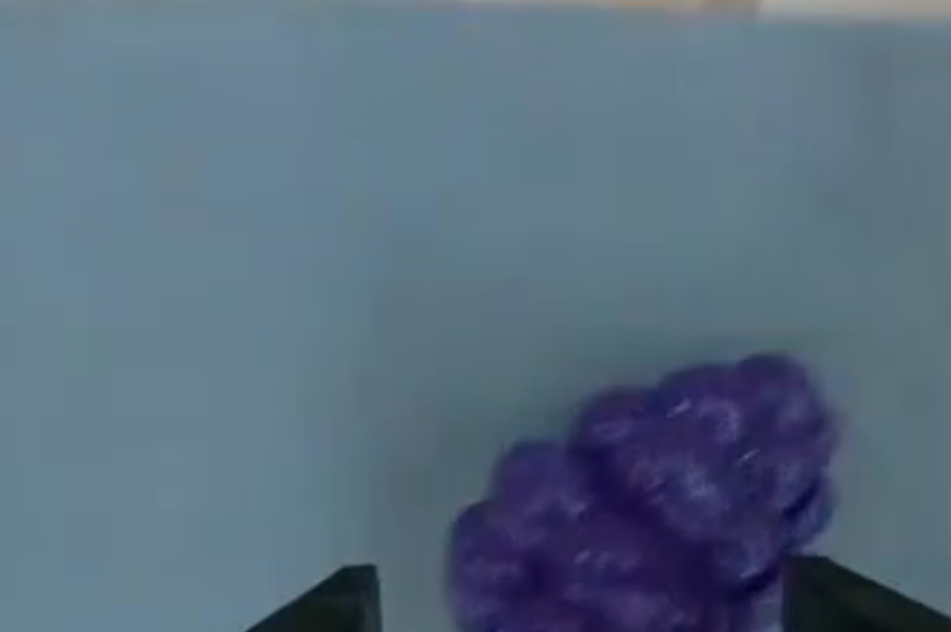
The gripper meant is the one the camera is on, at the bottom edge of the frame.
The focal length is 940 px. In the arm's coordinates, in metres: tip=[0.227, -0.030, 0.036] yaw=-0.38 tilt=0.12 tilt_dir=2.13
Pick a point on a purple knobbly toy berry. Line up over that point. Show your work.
Purple knobbly toy berry: at (653, 560)
Where the gripper would land: (581, 517)
Error right in the image ~ 0.011 m
Error up in the image ~ -0.005 m
Image right, in the arm's axes = (cos(yaw), sin(yaw)) = (cos(-0.38), sin(-0.38)) = (0.929, -0.371)
Image up, in the arm's axes = (-sin(yaw), cos(yaw)) = (0.371, 0.929)
Move = error right * image right + error up * image up = 0.011 * (0.929, -0.371) + (-0.005) * (0.371, 0.929) = (0.008, -0.009) m
New position = tip + move = (0.227, -0.030) + (0.008, -0.009) = (0.235, -0.039) m
Length of the move = sqrt(0.008**2 + (-0.009)**2) = 0.012 m
Lined up before moving (within 0.02 m)? 0.012 < 0.02, so yes
